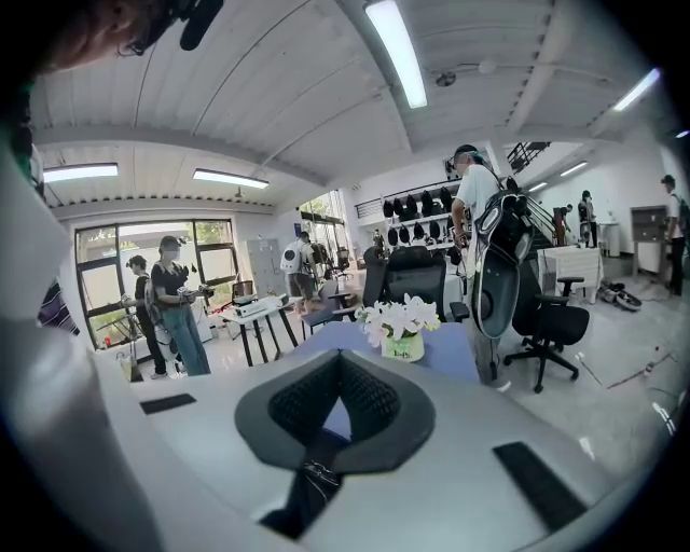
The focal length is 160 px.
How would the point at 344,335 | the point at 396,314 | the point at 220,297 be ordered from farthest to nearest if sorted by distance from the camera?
the point at 220,297 → the point at 344,335 → the point at 396,314

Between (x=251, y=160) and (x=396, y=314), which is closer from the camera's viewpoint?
(x=396, y=314)

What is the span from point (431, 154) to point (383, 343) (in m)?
3.296

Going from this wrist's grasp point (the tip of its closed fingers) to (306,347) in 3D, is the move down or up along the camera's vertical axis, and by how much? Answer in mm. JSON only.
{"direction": "down", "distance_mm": 241}

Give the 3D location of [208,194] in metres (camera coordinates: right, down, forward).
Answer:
(-2.817, -1.633, 2.665)

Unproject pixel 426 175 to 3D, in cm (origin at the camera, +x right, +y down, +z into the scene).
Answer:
(337.2, -392.3, 560.7)

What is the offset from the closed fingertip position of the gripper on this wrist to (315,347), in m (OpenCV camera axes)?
(-0.098, 0.236, 0.481)

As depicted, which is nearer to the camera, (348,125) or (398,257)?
(398,257)

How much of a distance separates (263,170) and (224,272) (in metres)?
2.624

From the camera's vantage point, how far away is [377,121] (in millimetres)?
1763

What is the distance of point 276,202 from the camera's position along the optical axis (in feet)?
13.376

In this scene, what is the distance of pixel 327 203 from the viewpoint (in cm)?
459.4

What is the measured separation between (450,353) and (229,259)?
4.602 meters

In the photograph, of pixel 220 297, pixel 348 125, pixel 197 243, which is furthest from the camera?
pixel 220 297

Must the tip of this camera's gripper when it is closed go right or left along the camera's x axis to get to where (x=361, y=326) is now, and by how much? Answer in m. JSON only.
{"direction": "right", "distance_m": 0.091}

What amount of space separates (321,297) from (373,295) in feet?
3.079

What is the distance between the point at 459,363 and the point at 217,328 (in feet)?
12.668

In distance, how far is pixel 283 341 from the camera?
2.315 metres

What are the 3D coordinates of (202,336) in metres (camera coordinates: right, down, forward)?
(-2.725, 1.255, 2.463)

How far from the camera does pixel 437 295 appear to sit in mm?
1105

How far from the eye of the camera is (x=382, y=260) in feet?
4.278

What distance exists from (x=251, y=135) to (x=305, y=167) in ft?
4.199

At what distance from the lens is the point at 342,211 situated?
4.669m

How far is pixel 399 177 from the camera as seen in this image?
5.443 metres

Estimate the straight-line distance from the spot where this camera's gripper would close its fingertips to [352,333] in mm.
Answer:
595

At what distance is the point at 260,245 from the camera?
141.88 inches

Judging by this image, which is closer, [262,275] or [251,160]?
[251,160]
